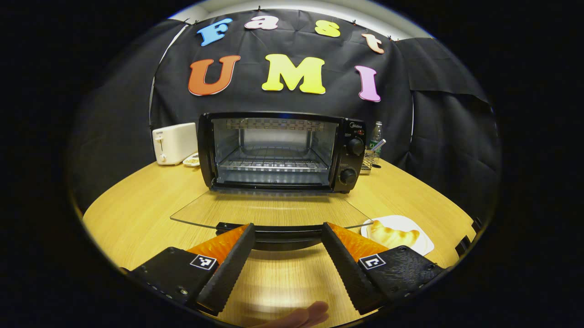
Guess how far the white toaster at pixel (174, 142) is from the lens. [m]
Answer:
0.382 meters
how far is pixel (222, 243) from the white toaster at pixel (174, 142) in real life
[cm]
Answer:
47.5 centimeters
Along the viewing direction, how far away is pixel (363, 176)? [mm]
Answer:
411 millimeters
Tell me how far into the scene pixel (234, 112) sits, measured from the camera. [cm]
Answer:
22.3 centimeters
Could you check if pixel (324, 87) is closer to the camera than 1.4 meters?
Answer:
yep
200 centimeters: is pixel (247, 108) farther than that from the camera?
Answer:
nope
